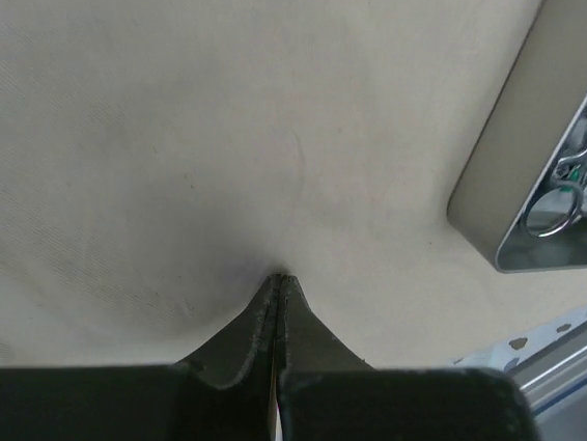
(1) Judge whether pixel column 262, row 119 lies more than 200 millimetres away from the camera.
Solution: nope
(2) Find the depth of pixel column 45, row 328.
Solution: 12.9 centimetres
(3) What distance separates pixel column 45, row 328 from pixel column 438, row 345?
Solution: 18.3 centimetres
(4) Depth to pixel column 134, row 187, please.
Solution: 11.2 centimetres
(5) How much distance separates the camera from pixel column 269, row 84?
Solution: 10.7 centimetres
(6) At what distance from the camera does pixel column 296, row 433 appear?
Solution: 3.1 centimetres
